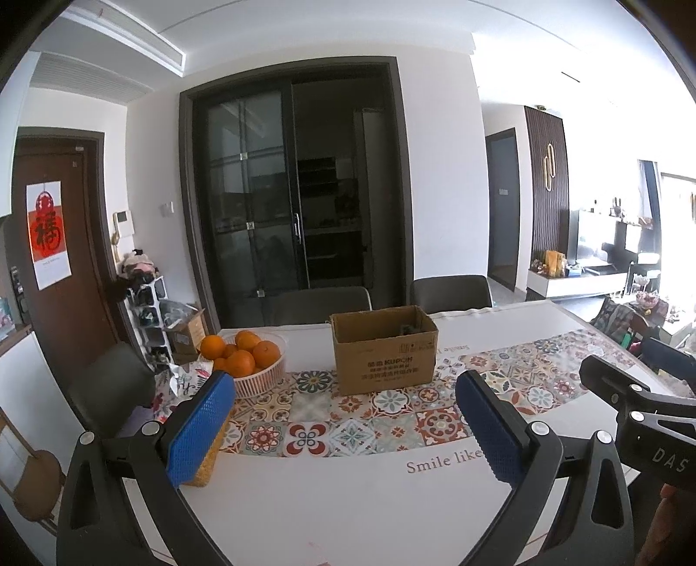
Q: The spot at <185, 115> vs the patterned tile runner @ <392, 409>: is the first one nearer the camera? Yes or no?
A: no
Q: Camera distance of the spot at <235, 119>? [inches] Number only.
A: 58.0
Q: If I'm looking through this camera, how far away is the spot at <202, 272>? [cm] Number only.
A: 177.1
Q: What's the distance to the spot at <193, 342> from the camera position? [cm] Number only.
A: 172.4
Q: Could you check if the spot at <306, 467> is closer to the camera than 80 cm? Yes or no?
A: yes
